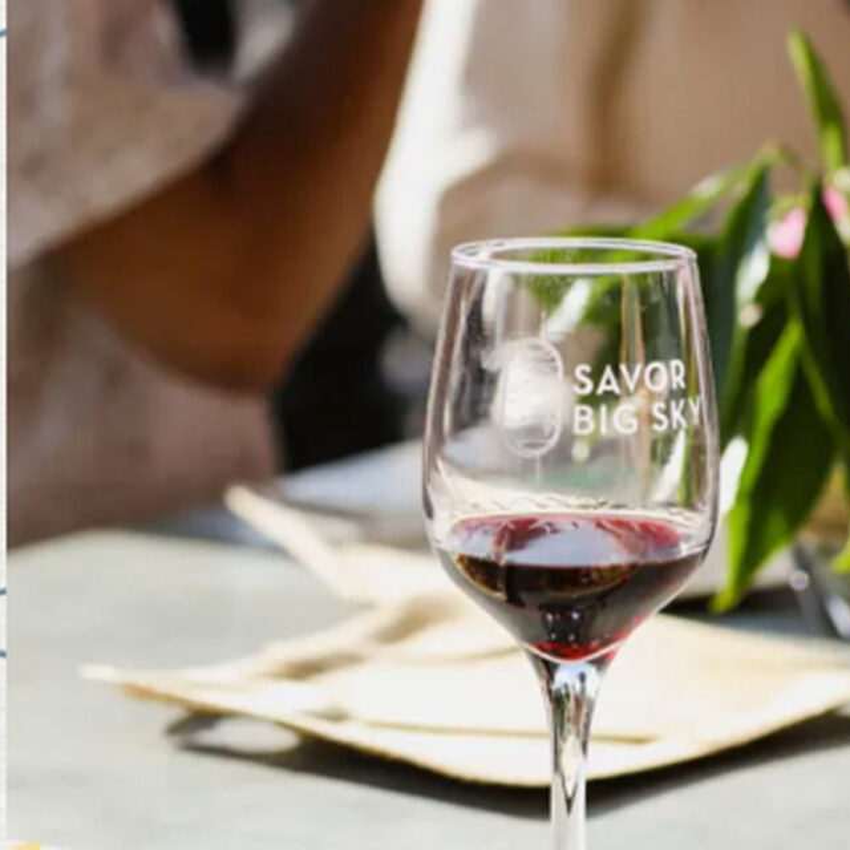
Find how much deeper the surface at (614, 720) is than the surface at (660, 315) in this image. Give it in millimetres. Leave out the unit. 181
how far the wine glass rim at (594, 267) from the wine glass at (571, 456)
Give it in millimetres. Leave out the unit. 49
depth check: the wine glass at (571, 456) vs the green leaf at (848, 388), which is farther green leaf
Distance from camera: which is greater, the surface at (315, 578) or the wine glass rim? surface at (315, 578)
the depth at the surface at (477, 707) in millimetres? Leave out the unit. 964
